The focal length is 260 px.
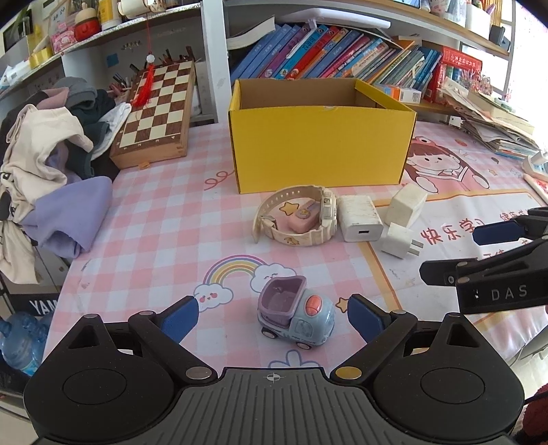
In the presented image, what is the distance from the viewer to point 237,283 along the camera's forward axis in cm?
24.0

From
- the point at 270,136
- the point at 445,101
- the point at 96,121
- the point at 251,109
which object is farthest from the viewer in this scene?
the point at 445,101

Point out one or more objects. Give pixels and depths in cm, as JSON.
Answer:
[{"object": "open yellow box", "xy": [320, 144], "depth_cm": 29.4}, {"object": "small plug", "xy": [399, 241], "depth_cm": 24.1}, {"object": "chessboard", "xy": [156, 110], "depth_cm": 41.5}, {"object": "pink eraser", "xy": [303, 219], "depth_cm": 27.9}, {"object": "block", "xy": [406, 205], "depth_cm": 25.6}]

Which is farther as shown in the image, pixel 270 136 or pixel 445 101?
pixel 445 101

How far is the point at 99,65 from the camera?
20.99 inches

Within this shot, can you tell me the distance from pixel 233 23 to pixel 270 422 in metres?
0.876

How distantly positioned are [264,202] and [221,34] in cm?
40.9

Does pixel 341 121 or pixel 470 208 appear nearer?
pixel 341 121

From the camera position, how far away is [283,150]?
11.69 inches

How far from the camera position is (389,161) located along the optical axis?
319 mm

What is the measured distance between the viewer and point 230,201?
0.329 meters

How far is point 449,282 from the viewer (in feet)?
0.436

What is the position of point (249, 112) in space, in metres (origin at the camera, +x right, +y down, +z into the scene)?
(-0.028, -0.136, 0.256)

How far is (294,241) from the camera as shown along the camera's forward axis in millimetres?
264

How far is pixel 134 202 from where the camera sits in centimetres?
34.1

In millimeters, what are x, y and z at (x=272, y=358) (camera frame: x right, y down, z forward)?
(-2, 98, 188)

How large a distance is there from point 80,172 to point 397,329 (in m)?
0.468

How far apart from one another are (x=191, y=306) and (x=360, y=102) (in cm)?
46.4
